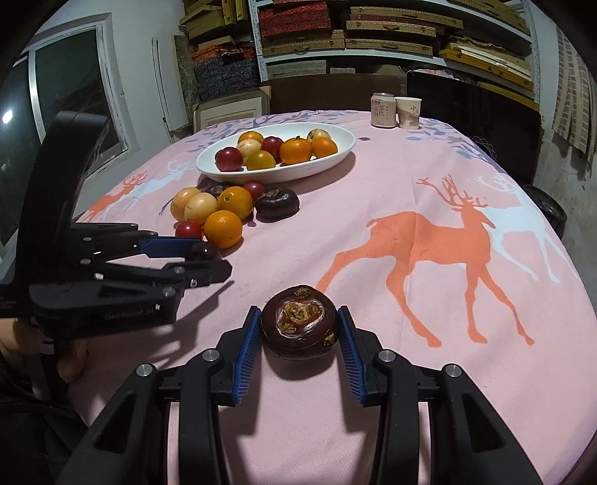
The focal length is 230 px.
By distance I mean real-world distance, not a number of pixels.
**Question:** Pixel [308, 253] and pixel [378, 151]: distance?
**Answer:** 27.8 cm

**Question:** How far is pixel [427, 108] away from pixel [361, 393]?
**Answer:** 143.2 cm

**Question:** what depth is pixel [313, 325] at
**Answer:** 10.6 cm

